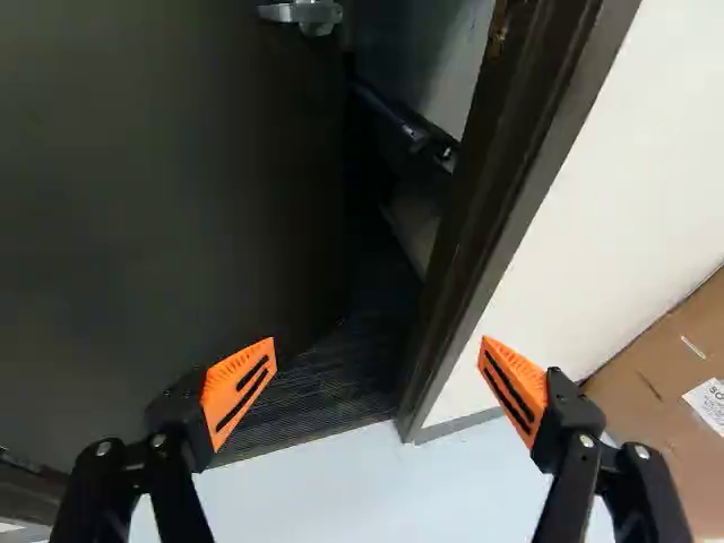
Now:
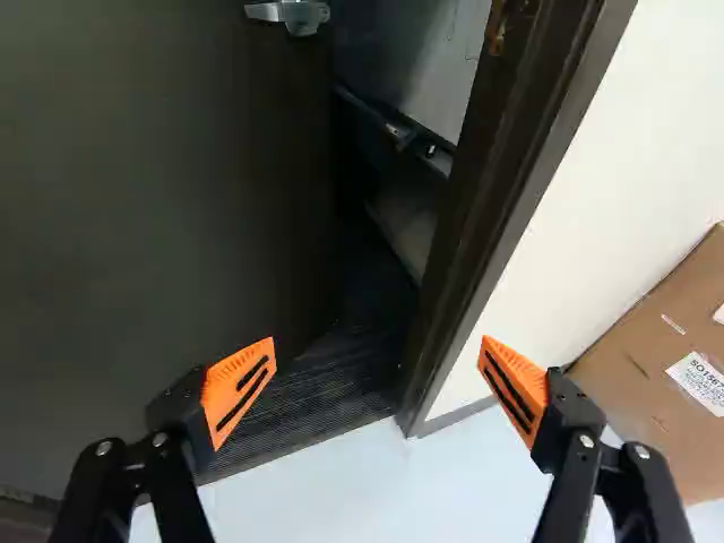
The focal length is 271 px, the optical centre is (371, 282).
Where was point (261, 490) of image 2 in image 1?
[256, 481]
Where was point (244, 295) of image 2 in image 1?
[251, 289]
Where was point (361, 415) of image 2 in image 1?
[360, 416]
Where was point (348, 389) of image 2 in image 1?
[350, 389]
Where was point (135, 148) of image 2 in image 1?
[149, 142]
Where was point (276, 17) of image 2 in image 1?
[288, 17]
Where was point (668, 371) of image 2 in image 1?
[684, 397]
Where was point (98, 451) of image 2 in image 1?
on the gripper
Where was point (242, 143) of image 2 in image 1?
[253, 140]
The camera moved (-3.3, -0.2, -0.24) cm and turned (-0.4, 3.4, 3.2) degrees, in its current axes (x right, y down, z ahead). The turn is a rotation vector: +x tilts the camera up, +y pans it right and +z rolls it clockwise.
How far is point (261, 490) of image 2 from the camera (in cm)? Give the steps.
In image 1: (256, 481)
Lens distortion: small
With the camera's turn undone = (256, 481) rotated by (0.4, -3.4, -3.2) degrees = (249, 490)
Shift in x = 249 - 261 = -12 px
Pixels from centre = 249 - 371 = -122 px
Depth = (focal length * move right - pixels from centre * move ahead) / shift = (271 * (-3.3) - (-122) * (-0.24)) / (-12) = (-894.3 - 29.28) / (-12) = -923.58 / (-12) = 77.0 cm
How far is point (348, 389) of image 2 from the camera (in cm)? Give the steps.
In image 1: (350, 389)
Lens distortion: small
With the camera's turn undone = (350, 389) rotated by (0.4, -3.4, -3.2) degrees = (340, 389)
Shift in x = 340 - 348 = -8 px, too small to triangulate
Depth by eye ~ 99.7 cm
